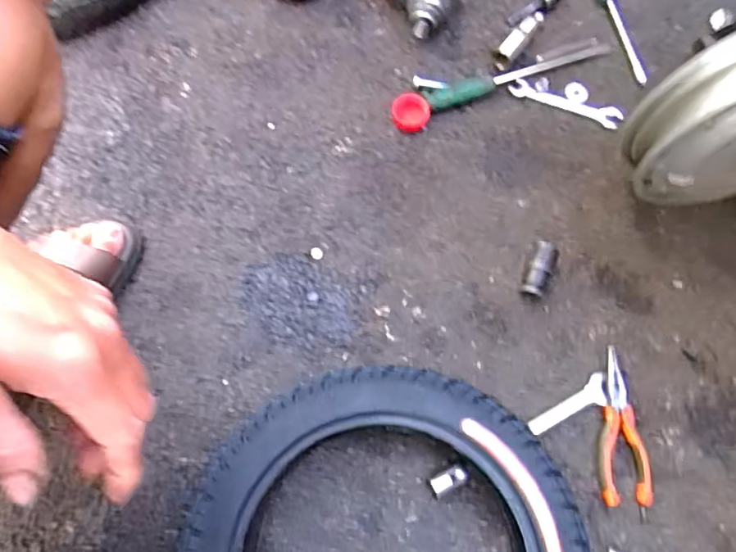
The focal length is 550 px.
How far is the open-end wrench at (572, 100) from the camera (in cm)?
71.4
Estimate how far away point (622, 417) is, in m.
0.560
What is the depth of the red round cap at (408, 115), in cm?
70.2
